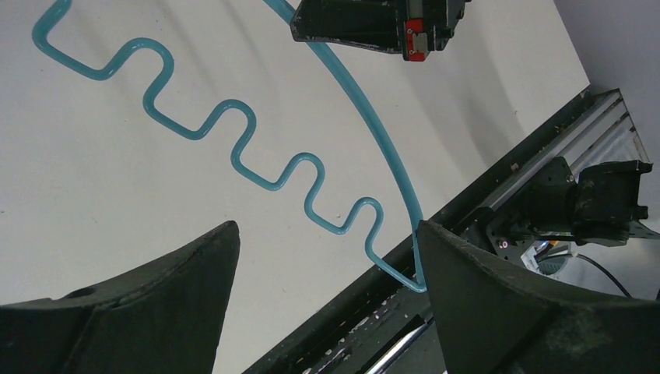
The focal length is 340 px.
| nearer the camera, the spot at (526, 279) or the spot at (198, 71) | The spot at (526, 279). |
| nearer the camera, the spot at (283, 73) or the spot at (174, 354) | The spot at (174, 354). |
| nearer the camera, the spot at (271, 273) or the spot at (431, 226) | The spot at (431, 226). |
